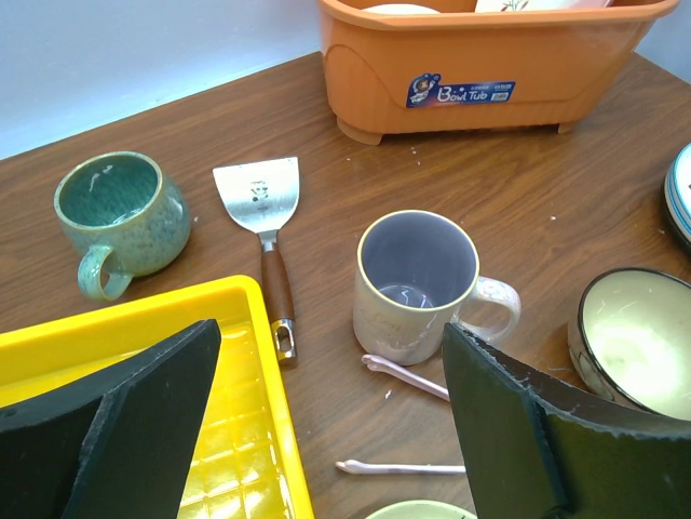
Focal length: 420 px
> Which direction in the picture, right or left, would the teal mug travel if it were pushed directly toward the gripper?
right
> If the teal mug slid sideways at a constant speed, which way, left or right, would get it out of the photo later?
right
